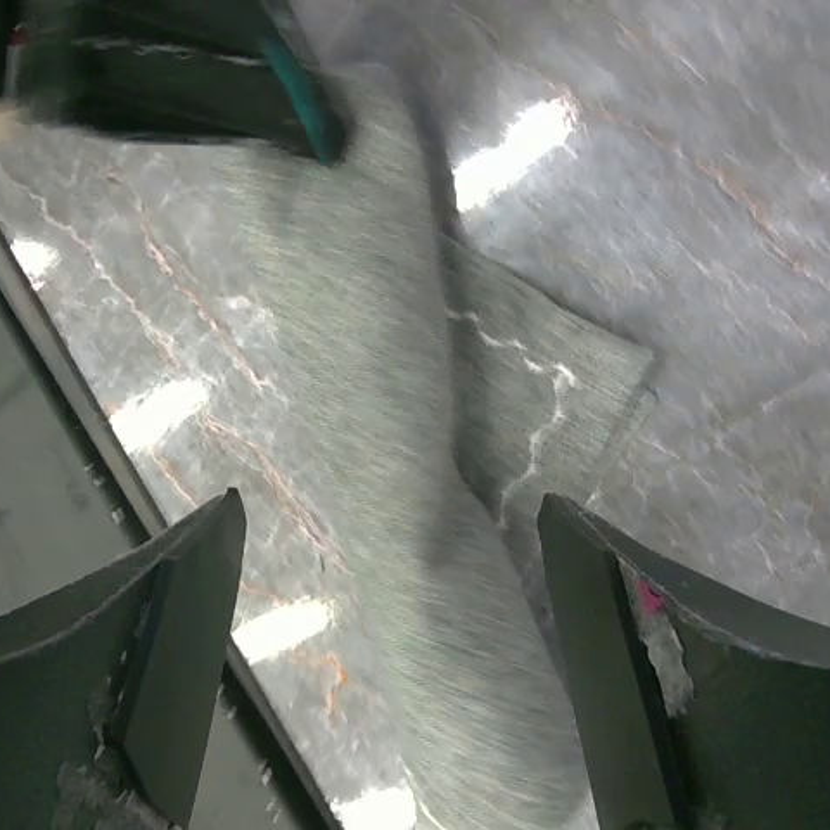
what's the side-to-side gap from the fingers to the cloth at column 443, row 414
0.6 inches right
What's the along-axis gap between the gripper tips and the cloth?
2.2 inches
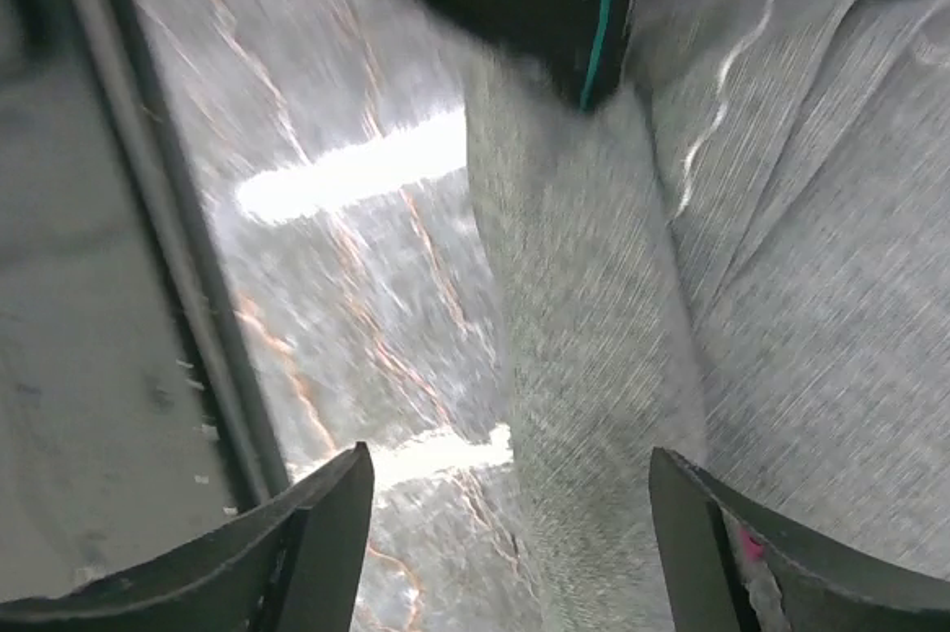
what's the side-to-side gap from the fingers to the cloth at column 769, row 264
3.1 inches right
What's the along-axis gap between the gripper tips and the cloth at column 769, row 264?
2.8 inches
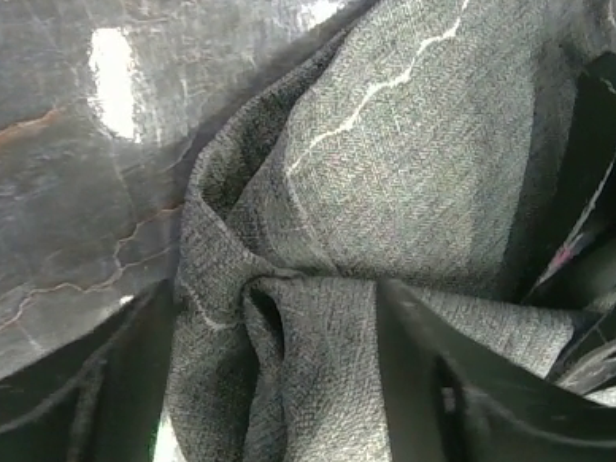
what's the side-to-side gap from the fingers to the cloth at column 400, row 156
1.5 inches right
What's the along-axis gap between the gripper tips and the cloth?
2.1 inches
